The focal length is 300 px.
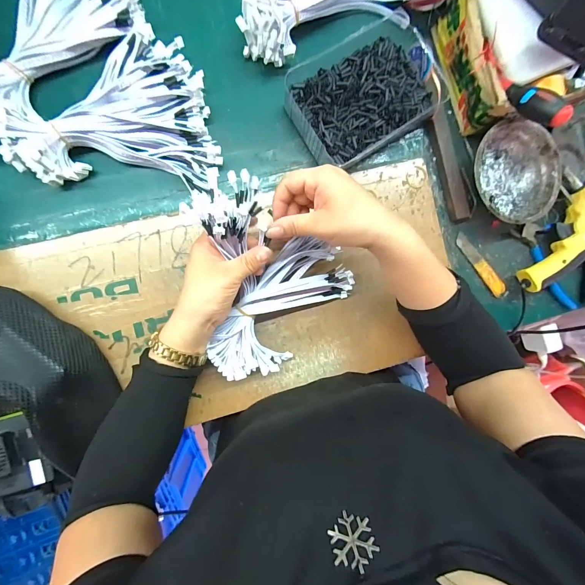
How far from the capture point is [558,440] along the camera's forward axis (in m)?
0.242

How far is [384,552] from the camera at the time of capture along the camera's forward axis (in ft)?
0.545

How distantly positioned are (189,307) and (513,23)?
480mm

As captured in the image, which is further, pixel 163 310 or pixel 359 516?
pixel 163 310

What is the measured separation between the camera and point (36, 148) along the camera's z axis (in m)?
0.313

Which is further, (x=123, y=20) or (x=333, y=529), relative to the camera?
(x=123, y=20)

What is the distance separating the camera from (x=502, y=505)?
17.8 centimetres

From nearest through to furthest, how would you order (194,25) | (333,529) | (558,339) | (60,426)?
1. (333,529)
2. (60,426)
3. (194,25)
4. (558,339)

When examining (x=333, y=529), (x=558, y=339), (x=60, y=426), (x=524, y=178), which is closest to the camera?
(x=333, y=529)

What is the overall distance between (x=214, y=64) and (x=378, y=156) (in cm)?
24.4

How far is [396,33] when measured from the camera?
394 millimetres

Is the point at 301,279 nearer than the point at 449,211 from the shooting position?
Yes

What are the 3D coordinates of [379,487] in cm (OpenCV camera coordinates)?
(5.4, 12.2, 18.9)

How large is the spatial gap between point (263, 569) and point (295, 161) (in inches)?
15.73

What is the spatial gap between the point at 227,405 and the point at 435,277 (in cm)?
28.1

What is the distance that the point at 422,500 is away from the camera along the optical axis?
7.07 inches

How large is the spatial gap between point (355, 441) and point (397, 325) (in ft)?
0.741

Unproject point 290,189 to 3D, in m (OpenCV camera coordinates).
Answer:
(-0.003, -0.100, 0.296)

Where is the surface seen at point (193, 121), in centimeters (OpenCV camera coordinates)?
(-11.7, -20.2, 35.5)

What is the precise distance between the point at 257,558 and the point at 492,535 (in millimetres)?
131

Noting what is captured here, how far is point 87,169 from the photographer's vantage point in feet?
1.149

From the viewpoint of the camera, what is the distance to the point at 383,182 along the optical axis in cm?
40.8

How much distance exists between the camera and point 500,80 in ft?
1.202
